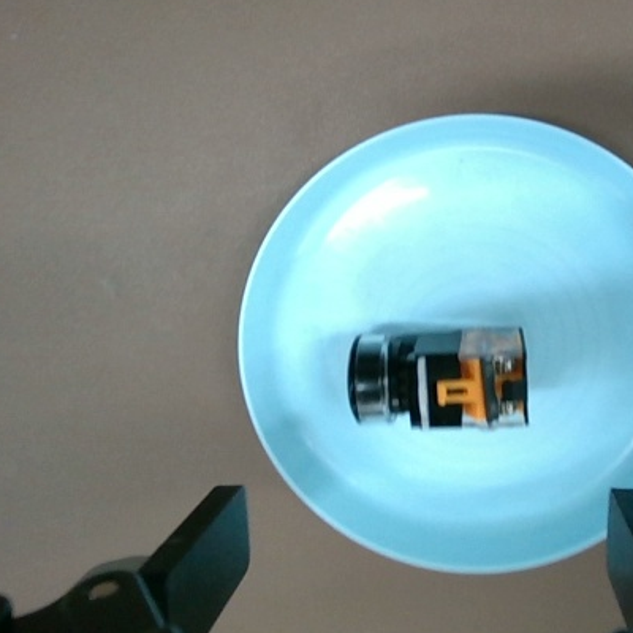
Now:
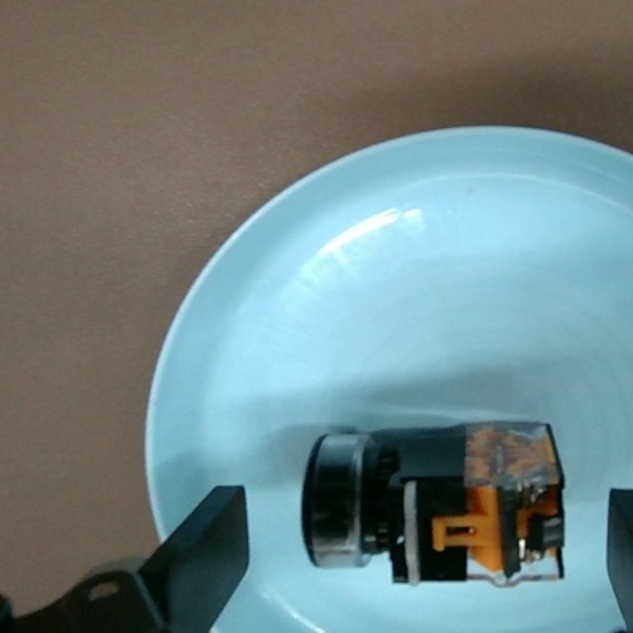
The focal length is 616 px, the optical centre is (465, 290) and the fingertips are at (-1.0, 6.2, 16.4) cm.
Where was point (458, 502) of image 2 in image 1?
[455, 371]
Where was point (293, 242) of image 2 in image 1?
[337, 200]
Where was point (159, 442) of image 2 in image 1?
[248, 343]
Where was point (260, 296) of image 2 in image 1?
[314, 239]
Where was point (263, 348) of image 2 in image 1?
[317, 277]
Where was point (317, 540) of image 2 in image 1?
[359, 403]
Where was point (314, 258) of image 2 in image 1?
[350, 212]
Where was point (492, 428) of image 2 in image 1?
[481, 330]
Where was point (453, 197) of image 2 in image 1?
[450, 165]
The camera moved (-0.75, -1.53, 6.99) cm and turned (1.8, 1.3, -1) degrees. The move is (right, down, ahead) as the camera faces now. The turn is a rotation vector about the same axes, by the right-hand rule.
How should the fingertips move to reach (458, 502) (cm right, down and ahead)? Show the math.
In image 1: (455, 371)
Lens distortion: small
Corrected for the turn = (455, 371) rotated by (-1.8, -1.3, 1) degrees = (439, 391)
Parallax in y = 391 - 502 = -111 px
Pixels from centre = 391 - 290 = 101 px
Depth = (focal length * move down - pixels from centre * move ahead) / parallax = (616 * (-1.53) - 101 * 6.99) / (-111) = (-942.48 - 705.99) / (-111) = -1648.47 / (-111) = 14.9 cm
Right of the camera = (x - centre x) * depth / focal length = (458 - 465) * 14.9 / 616 = -0.2 cm
Down from the camera = (y - centre y) * depth / focal length = (502 - 290) * 14.9 / 616 = 5.1 cm
Offset = (right, down, depth) - fingertips = (-0.2, 5.1, 14.9) - (-1.0, 6.2, 16.4) = (0.8, -1.1, -1.5) cm
Would the fingertips close on that exact spot? maybe
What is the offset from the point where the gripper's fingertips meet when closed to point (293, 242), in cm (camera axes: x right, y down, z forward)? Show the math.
In image 1: (337, 200)
Lens distortion: small
Corrected for the turn = (337, 200) rotated by (-1.8, -1.3, 1) degrees = (324, 217)
Parallax in x = 324 - 293 = 31 px
Pixels from centre = 324 - 465 = -141 px
Depth = (focal length * move right - pixels from centre * move ahead) / parallax = (616 * (-0.75) - (-141) * 6.99) / 31 = (-462 - (-985.59)) / 31 = 523.59 / 31 = 16.9 cm
Right of the camera = (x - centre x) * depth / focal length = (293 - 465) * 16.9 / 616 = -4.7 cm
Down from the camera = (y - centre y) * depth / focal length = (242 - 290) * 16.9 / 616 = -1.3 cm
Offset = (right, down, depth) - fingertips = (-4.7, -1.3, 16.9) - (-1.0, 6.2, 16.4) = (-3.7, -7.5, 0.5) cm
Would the fingertips close on that exact spot? no
